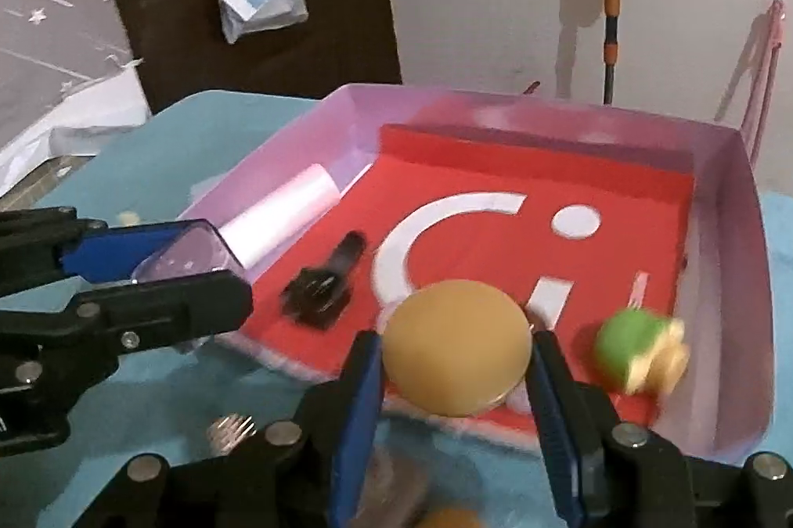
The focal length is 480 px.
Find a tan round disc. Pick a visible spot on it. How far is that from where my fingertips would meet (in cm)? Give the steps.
Where the fingertips would meet: pixel (457, 355), depth ~ 12.9 cm
Tan round disc: pixel (459, 338), depth ~ 11.5 cm
Forward = object depth - fingertip depth = 11.5 - 12.9 = -1.4 cm
Right of the fingertips ~ 0.0 cm
Down from the fingertips ~ -0.9 cm
Total distance = sqrt(forward**2 + right**2 + down**2) = sqrt((-1.4)**2 + 0.0**2 + (-0.9)**2) = 1.7 cm
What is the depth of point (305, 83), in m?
1.15
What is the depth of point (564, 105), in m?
0.33
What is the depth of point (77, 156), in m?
0.61
